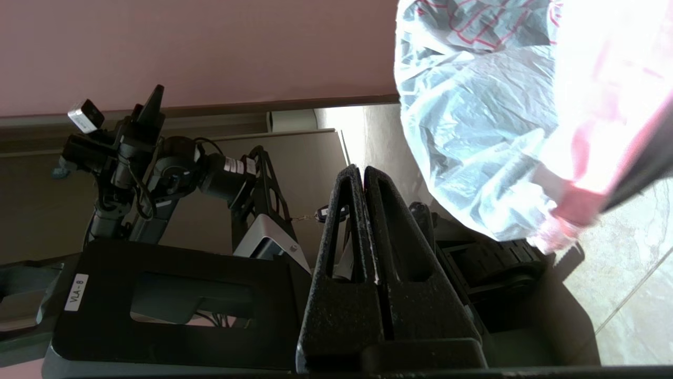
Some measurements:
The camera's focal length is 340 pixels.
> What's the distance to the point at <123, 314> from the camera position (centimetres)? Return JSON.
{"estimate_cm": 32.1}
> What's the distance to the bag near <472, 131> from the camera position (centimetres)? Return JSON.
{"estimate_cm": 26.7}
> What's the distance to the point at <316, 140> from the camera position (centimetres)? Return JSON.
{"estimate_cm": 146.6}
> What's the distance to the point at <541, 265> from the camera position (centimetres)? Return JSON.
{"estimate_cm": 50.3}
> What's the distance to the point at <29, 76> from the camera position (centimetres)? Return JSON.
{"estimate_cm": 58.8}
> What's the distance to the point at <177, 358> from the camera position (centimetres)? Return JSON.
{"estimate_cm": 32.1}
